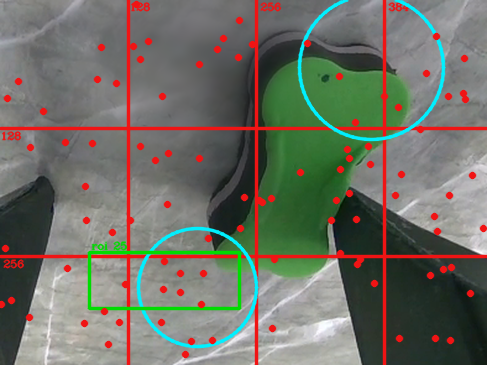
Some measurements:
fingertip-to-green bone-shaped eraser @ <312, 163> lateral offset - 3 centimeters right
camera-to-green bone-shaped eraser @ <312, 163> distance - 13 centimeters
